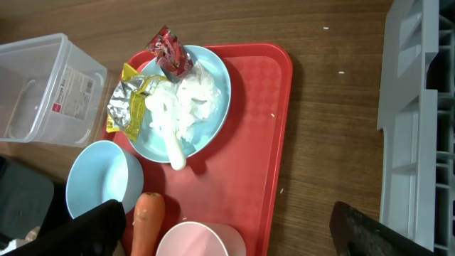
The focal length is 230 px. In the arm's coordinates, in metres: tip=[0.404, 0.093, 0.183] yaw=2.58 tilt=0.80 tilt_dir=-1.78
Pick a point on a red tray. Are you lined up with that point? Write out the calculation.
Red tray: pixel (220, 191)
Spot straight below the gripper: (282, 205)
Error right in the picture ~ -0.077 m
Error up in the picture ~ 0.017 m
Picture right, in the arm's axes = (cos(yaw), sin(yaw)) = (cos(2.58), sin(2.58)) = (-0.846, 0.533)
Picture up, in the arm's axes = (-sin(yaw), cos(yaw)) = (-0.533, -0.846)
Move = error right * picture right + error up * picture up = -0.077 * (-0.846, 0.533) + 0.017 * (-0.533, -0.846) = (0.056, -0.055) m
Target = tip + move = (0.404, 0.093) + (0.056, -0.055) = (0.460, 0.038) m
Distance to move = sqrt(0.056**2 + (-0.055)**2) = 0.078 m
Lined up (within 0.02 m)? 0.078 >= 0.02, so no
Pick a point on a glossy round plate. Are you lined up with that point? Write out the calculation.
Glossy round plate: pixel (149, 146)
Spot straight below the gripper: (282, 205)
Error right in the picture ~ -0.194 m
Error up in the picture ~ 0.085 m
Picture right, in the arm's axes = (cos(yaw), sin(yaw)) = (cos(2.58), sin(2.58)) = (-0.846, 0.533)
Picture up, in the arm's axes = (-sin(yaw), cos(yaw)) = (-0.533, -0.846)
Move = error right * picture right + error up * picture up = -0.194 * (-0.846, 0.533) + 0.085 * (-0.533, -0.846) = (0.119, -0.175) m
Target = tip + move = (0.404, 0.093) + (0.119, -0.175) = (0.523, -0.082) m
Distance to move = sqrt(0.119**2 + (-0.175)**2) = 0.212 m
Lined up (within 0.02 m)? 0.212 >= 0.02, so no
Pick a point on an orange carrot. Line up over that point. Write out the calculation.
Orange carrot: pixel (149, 210)
Spot straight below the gripper: (282, 205)
Error right in the picture ~ -0.159 m
Error up in the picture ~ -0.007 m
Picture right, in the arm's axes = (cos(yaw), sin(yaw)) = (cos(2.58), sin(2.58)) = (-0.846, 0.533)
Picture up, in the arm's axes = (-sin(yaw), cos(yaw)) = (-0.533, -0.846)
Move = error right * picture right + error up * picture up = -0.159 * (-0.846, 0.533) + (-0.007) * (-0.533, -0.846) = (0.138, -0.079) m
Target = tip + move = (0.404, 0.093) + (0.138, -0.079) = (0.542, 0.014) m
Distance to move = sqrt(0.138**2 + (-0.079)**2) = 0.159 m
Already lined up (within 0.02 m)? 0.159 >= 0.02, so no
